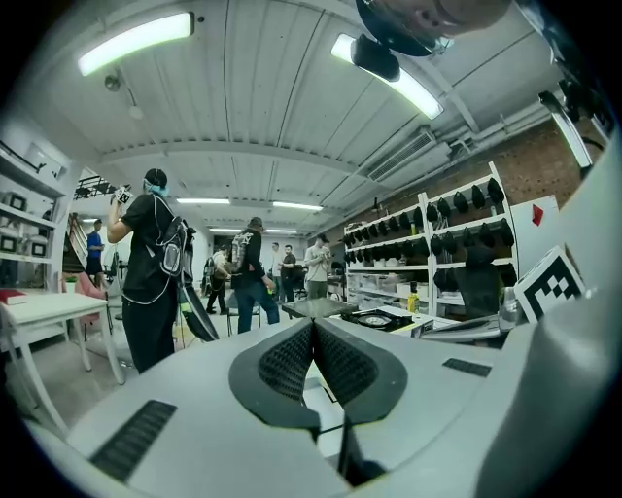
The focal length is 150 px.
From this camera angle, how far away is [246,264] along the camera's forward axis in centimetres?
141.9

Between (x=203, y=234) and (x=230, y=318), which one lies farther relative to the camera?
(x=203, y=234)

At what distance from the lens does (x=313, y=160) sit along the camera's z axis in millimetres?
2282

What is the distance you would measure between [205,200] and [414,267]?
165.85 inches

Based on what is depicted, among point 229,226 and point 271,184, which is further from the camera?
point 229,226

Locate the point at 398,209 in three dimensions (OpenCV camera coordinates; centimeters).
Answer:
(191.3, -81.4, 287.3)

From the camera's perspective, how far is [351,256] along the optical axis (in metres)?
3.382

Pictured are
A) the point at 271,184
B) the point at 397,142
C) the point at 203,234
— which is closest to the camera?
the point at 397,142

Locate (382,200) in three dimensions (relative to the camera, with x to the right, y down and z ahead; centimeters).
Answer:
(175.3, -113.5, 331.9)

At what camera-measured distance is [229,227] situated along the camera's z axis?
490.1cm

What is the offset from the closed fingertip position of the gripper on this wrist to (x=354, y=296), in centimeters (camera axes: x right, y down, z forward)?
(98.0, 107.8, 309.0)

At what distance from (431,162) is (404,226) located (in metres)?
1.247

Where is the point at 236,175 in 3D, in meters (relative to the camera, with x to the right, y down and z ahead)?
(-1.585, -1.523, 2.756)

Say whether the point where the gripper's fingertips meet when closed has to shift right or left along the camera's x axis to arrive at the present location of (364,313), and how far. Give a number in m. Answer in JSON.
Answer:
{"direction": "right", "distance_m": 0.226}

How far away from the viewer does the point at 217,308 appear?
11.034 ft

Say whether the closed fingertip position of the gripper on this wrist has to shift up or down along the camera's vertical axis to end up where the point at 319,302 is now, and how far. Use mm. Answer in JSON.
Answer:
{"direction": "down", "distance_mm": 640}

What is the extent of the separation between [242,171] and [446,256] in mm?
4028

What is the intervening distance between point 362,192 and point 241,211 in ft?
12.435

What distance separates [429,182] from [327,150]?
199.3 cm

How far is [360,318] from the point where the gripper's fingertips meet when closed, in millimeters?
519

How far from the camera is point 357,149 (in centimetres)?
217.6

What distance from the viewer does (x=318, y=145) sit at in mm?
2113

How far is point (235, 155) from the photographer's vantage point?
6.330 feet

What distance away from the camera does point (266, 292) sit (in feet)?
4.942

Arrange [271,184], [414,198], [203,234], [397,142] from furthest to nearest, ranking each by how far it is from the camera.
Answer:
1. [203,234]
2. [271,184]
3. [414,198]
4. [397,142]

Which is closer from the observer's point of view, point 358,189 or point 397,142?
point 397,142

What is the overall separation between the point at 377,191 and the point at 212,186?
4084 mm
